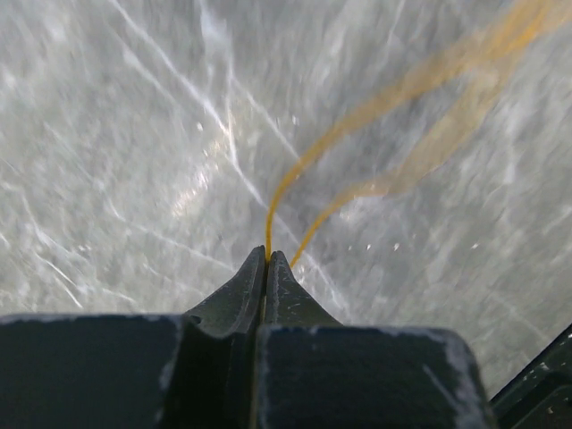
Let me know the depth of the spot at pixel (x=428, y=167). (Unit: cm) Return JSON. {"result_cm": 18.5}
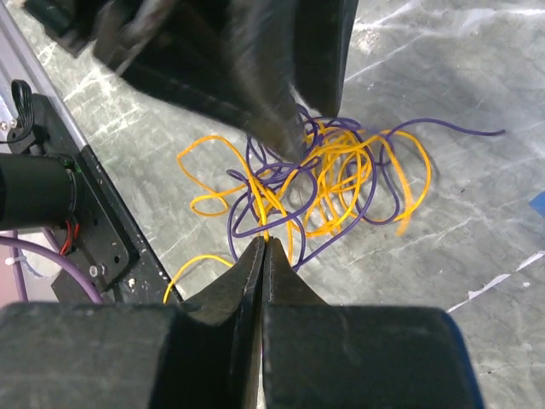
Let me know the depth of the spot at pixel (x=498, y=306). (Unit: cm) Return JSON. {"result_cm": 17.2}
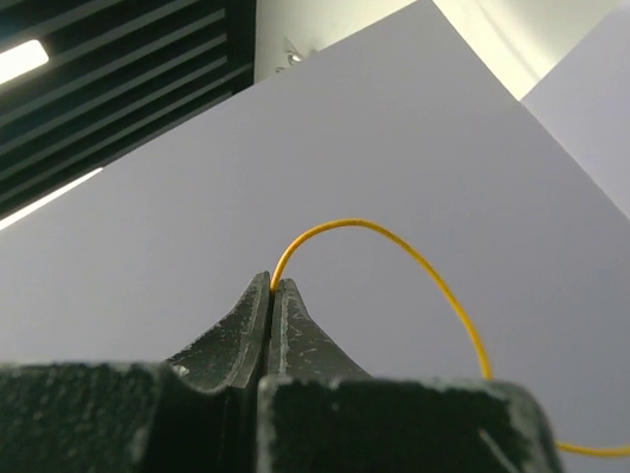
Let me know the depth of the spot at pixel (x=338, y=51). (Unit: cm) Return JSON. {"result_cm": 99.0}
